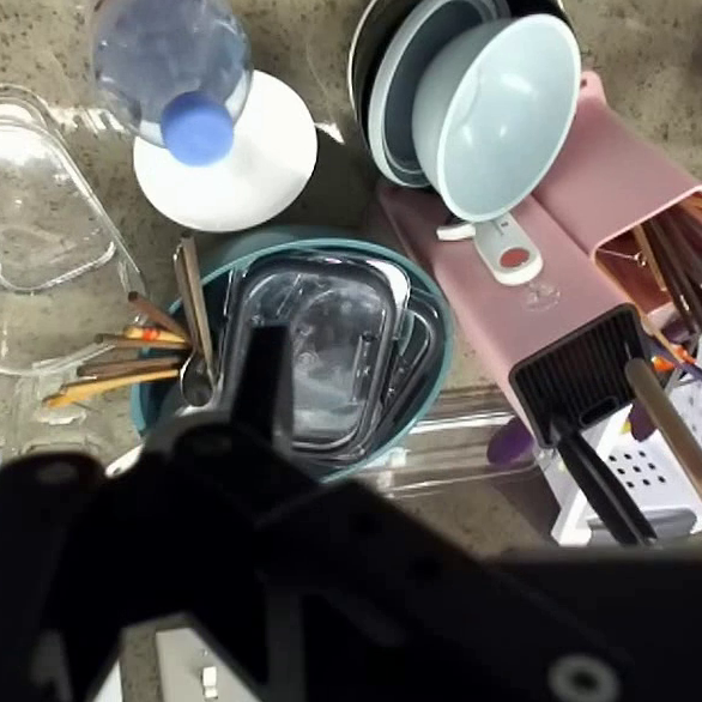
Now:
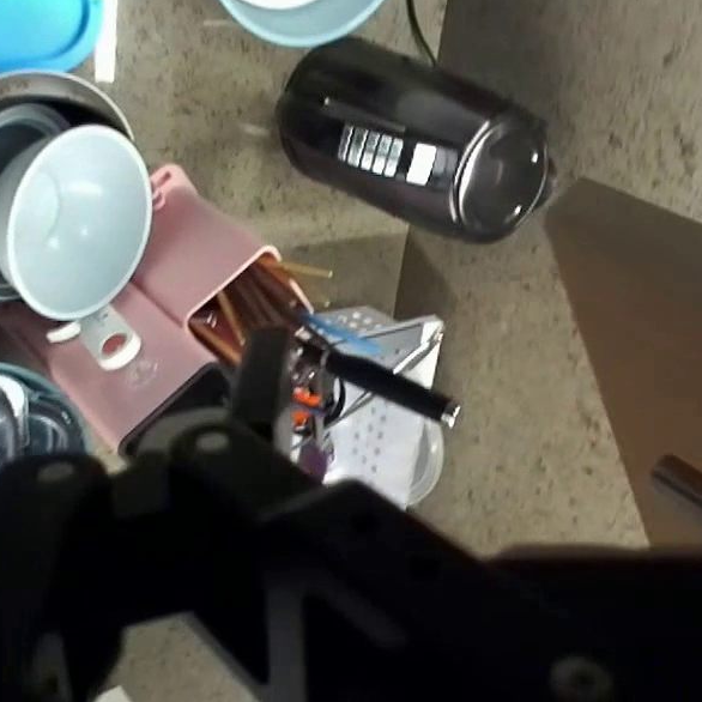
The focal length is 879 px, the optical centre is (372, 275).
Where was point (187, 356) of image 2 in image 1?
[597, 290]
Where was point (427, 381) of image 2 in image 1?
out of view
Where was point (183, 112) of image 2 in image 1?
[618, 14]
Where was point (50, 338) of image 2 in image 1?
[439, 235]
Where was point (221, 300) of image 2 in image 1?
[637, 234]
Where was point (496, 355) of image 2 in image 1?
out of view
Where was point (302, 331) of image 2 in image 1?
out of view
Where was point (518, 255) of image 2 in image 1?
out of view
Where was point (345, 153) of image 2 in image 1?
out of view
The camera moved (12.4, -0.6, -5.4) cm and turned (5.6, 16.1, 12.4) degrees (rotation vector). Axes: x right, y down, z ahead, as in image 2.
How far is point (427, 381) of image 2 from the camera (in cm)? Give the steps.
Match in image 1: out of view, so can't triangulate
Depth by eye: about 99.1 cm
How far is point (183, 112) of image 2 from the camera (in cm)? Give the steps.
Match in image 1: (618, 14)
Lens distortion: small
Without the rotation = (618, 14) rotated by (-5.6, -16.1, -12.4) degrees = (315, 93)
Parallax in x = 315 - 183 = 132 px
Pixels from centre = 315 - 372 = -57 px
Depth = (focal length * move right - pixels from centre * move ahead) / parallax = (879 * 12.4 - (-57) * (-5.4)) / 132 = (10899.6 - 307.8) / 132 = 10591.8 / 132 = 80.2 cm
